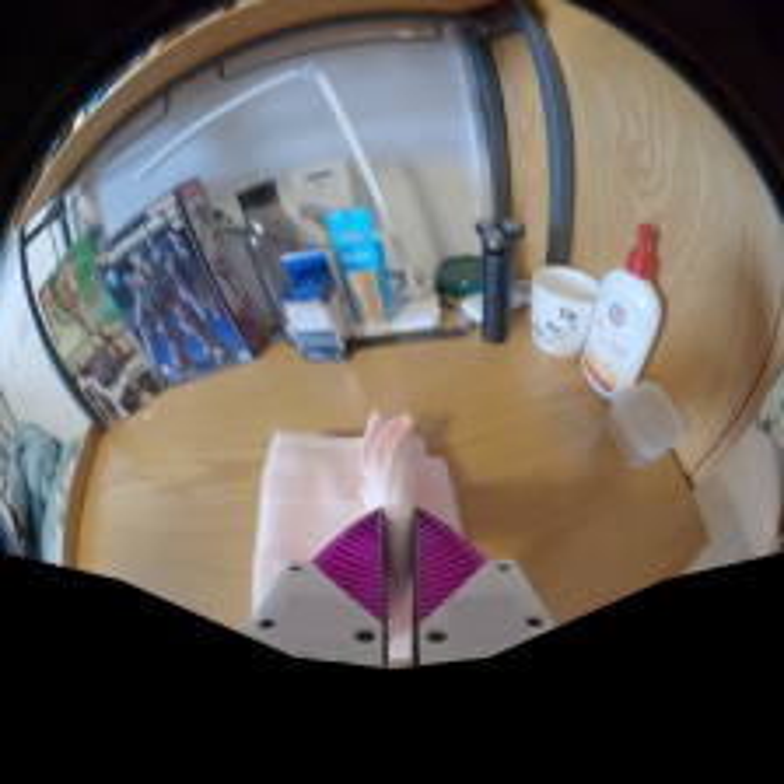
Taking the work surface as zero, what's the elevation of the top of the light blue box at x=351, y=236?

It reaches 0.179 m.

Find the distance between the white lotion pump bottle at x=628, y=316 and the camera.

Approximately 0.222 m.

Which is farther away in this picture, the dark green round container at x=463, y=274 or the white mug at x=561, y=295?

Farther: the dark green round container

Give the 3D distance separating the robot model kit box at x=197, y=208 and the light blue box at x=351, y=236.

About 0.226 m.

